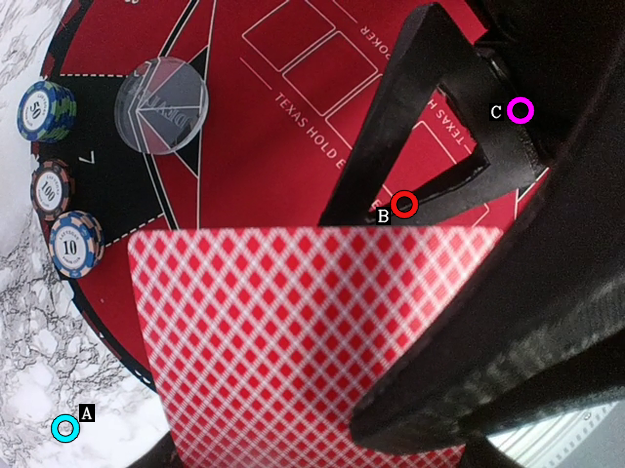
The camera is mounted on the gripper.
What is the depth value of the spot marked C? 0.084m
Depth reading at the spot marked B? 0.101m
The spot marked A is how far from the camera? 0.216m
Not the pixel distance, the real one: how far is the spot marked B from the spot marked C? 0.049m
